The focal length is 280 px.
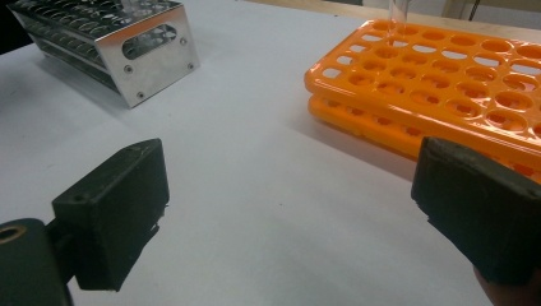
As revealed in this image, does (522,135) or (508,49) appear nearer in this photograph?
(522,135)

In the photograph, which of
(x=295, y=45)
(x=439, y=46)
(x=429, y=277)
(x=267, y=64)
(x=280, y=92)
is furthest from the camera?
(x=295, y=45)

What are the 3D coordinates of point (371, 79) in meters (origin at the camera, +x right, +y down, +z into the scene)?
(0.075, -0.054, 0.204)

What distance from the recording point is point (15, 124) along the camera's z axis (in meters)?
0.295

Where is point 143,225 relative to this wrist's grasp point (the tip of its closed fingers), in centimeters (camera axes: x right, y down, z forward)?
(-4.4, 1.4, -3.5)

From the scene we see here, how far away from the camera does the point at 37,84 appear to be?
0.352 meters

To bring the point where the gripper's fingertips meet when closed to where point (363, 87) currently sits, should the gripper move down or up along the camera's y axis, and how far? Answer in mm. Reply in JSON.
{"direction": "up", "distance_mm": 53}

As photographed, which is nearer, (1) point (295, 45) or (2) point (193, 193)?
(2) point (193, 193)

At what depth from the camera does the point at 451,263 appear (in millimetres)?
155

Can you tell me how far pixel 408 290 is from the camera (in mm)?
148

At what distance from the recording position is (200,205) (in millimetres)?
199

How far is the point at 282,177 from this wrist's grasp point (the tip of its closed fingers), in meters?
0.098

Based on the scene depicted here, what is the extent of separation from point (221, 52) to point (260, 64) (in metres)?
0.067

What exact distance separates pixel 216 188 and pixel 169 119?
0.107 m

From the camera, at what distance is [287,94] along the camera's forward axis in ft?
0.930

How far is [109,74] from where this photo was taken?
0.886ft

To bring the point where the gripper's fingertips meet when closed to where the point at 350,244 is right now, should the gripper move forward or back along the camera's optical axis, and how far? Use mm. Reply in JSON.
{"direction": "forward", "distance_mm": 56}

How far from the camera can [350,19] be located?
0.393 metres

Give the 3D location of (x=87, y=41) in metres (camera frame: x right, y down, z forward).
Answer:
(-0.167, -0.102, 0.252)

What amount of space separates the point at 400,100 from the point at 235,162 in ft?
0.423

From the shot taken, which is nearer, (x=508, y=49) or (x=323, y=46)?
(x=508, y=49)

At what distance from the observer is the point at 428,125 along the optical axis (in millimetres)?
175

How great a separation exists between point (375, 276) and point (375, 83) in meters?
0.127

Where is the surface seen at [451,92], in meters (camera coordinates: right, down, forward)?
(0.119, -0.040, 0.181)

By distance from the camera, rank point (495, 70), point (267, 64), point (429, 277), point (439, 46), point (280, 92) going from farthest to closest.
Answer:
point (267, 64), point (280, 92), point (439, 46), point (495, 70), point (429, 277)

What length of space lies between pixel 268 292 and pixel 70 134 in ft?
0.817

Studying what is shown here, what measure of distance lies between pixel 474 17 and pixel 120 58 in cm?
154.2
